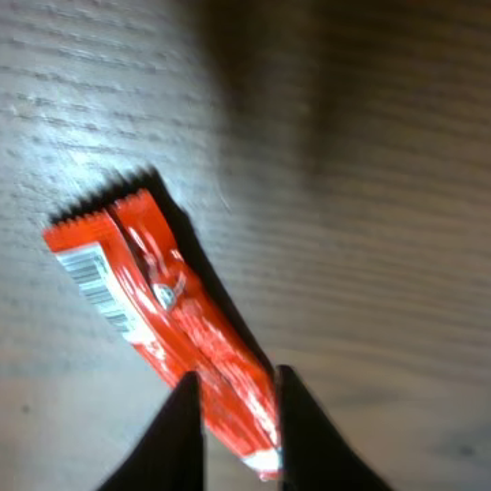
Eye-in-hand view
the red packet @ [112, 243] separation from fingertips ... 2 in
